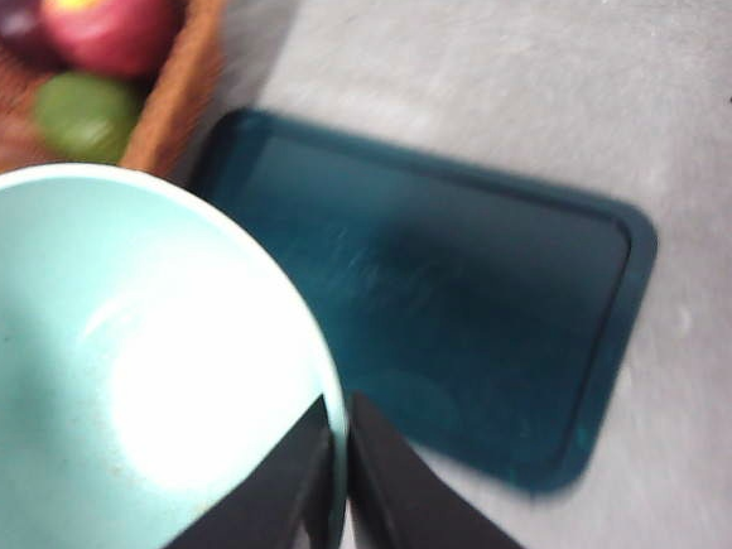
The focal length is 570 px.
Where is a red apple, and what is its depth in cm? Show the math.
Pixel: (114, 24)
Endpoints: (46, 26), (178, 26)
Apparent size = 178 - 46 = 132 px
Actual size ~ 7.4 cm
Depth = focal length * actual size / apparent size = 570 * 7.4 / 132 = 32.0 cm
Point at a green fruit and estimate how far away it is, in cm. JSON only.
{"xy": [85, 112], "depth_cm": 32.5}
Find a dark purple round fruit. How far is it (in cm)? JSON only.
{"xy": [9, 5], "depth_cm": 33.6}
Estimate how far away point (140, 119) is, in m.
0.337
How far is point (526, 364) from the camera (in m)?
0.293
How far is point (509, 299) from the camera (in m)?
0.303
